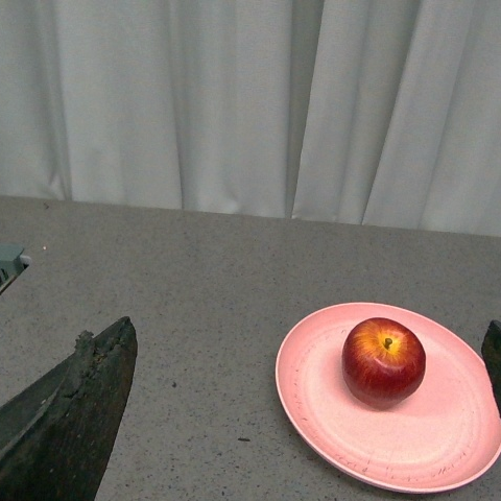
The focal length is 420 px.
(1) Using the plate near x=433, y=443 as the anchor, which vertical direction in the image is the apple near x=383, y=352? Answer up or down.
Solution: up
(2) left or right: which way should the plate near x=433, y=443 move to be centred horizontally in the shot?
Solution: left
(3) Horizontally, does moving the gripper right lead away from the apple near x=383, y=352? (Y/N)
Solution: N
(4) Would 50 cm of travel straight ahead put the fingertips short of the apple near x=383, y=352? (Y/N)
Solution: N
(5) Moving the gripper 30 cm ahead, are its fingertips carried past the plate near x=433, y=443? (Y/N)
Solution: Y
